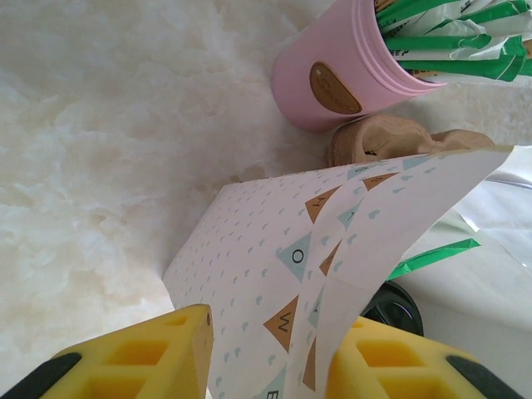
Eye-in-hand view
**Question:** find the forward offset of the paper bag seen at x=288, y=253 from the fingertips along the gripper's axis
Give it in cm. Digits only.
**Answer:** 3.3

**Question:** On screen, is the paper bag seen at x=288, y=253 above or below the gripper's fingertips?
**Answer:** above

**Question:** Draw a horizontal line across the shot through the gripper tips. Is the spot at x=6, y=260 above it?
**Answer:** yes

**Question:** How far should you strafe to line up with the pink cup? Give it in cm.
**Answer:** 6.1 to the right

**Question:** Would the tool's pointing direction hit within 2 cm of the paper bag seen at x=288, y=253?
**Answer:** yes

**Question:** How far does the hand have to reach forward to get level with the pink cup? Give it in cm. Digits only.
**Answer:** 21.4

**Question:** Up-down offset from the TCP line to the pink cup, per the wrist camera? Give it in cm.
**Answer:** 4.9 up

